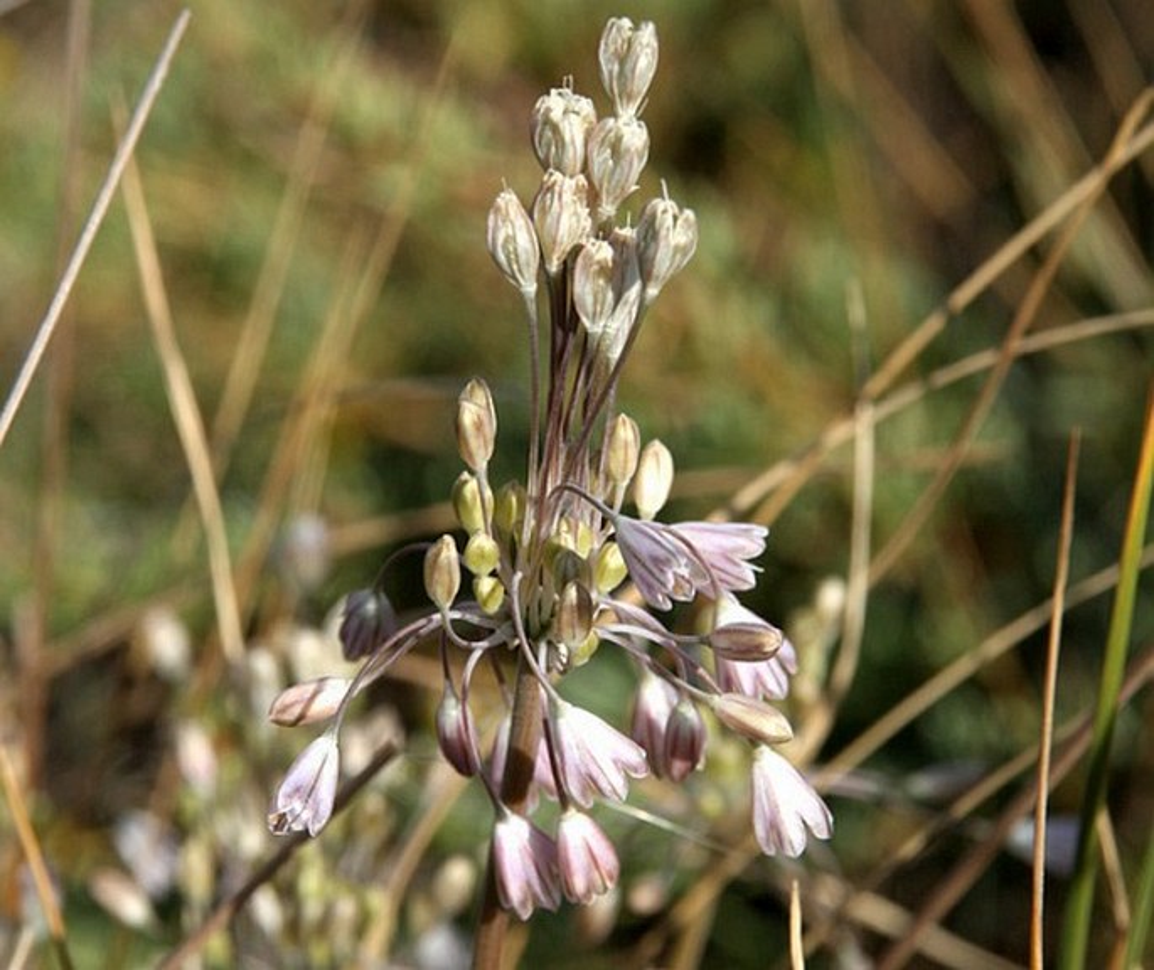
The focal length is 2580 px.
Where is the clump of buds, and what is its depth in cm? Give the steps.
Location: (580, 544)
Endpoints: (553, 908), (607, 26)
Size in pixels = √((607 − 553)² + (908 − 26)²) = 884 px
Real size ≈ 5.6 cm
Distance = focal length × real size / size in pixels = 2580 × 5.6 / 884 = 16.3 cm
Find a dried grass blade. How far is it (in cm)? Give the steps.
Location: (184, 416)
Endpoints: (130, 160), (238, 659)
Size in pixels = √((238 − 130)² + (659 − 160)²) = 511 px
Real size ≈ 5.0 cm
Distance = focal length × real size / size in pixels = 2580 × 5.0 / 511 = 25.2 cm
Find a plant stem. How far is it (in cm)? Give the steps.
Location: (514, 802)
Endpoints: (484, 967), (528, 660)
Size in pixels = √((528 − 484)² + (967 − 660)²) = 310 px
Real size ≈ 2.0 cm
Distance = focal length × real size / size in pixels = 2580 × 2.0 / 310 = 16.6 cm
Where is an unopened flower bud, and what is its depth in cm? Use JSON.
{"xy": [622, 293], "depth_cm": 15.9}
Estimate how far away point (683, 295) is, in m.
0.337
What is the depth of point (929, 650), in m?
0.318
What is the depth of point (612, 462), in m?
0.166
